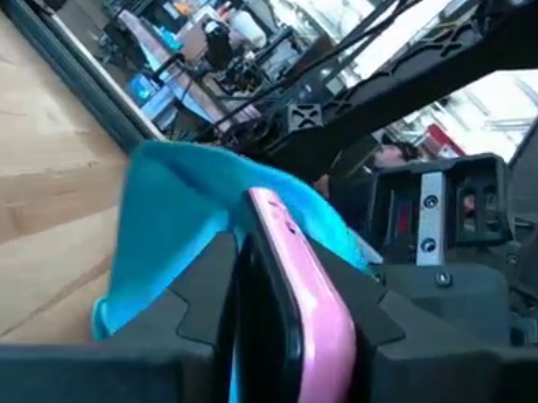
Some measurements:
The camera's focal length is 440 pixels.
the pink phone at column 305, row 310 separation from fingertips: 5 cm
